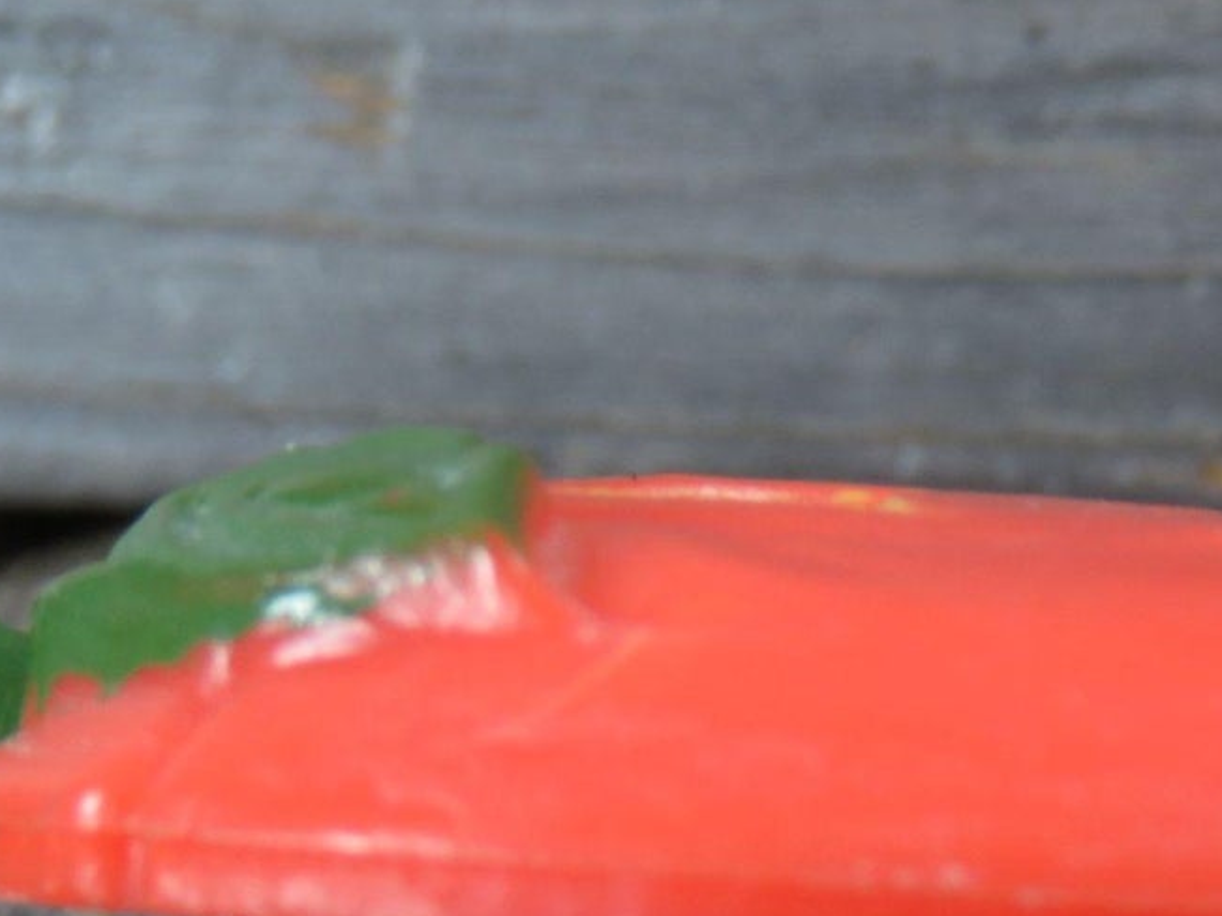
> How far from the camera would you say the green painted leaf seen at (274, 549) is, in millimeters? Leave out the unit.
80
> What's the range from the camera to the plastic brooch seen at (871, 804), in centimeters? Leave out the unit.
7.6
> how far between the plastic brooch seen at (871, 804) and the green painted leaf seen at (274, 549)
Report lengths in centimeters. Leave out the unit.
1.3
